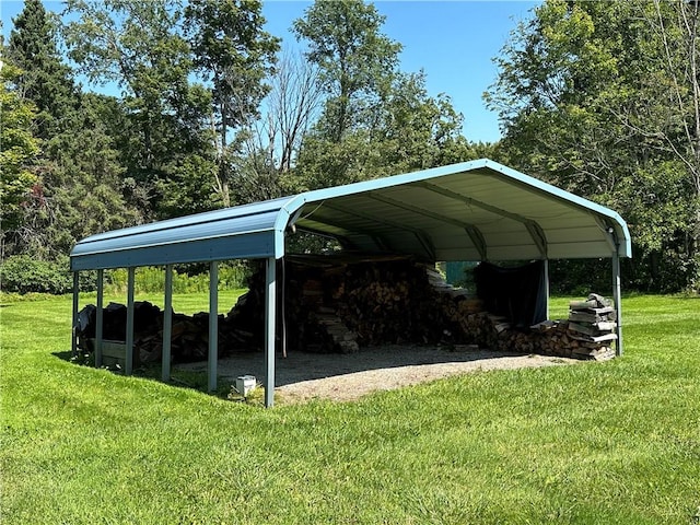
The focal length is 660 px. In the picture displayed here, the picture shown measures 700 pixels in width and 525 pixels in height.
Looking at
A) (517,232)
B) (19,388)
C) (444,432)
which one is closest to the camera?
(444,432)

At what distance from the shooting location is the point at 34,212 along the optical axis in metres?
30.5

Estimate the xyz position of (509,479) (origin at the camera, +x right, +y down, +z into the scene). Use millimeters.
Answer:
(990, 1350, 4098)

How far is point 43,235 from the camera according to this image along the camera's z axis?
30250 millimetres

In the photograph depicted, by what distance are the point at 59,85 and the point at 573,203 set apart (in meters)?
35.0

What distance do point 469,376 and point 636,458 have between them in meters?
3.46

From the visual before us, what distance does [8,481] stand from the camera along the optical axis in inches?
162

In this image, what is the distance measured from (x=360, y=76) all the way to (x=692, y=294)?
20005mm

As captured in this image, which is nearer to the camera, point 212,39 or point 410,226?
point 410,226

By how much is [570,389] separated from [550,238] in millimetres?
3820

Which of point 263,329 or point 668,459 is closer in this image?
point 668,459

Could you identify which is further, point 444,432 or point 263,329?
point 263,329

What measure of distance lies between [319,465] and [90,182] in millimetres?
30554

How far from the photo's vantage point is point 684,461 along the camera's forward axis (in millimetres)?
4418

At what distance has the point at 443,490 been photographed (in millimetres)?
3889

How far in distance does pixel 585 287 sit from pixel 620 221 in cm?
1516

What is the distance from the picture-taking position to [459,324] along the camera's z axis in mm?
11523

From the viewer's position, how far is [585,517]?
137 inches

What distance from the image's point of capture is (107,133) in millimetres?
35906

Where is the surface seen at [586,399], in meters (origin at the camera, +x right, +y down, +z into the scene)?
(2.32, 1.35, 6.47)

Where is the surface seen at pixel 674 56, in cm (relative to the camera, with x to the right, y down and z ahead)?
(1054, -670, 2141)

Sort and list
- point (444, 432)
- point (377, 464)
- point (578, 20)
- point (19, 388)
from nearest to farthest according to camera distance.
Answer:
point (377, 464)
point (444, 432)
point (19, 388)
point (578, 20)

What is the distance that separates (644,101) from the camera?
73.2 ft
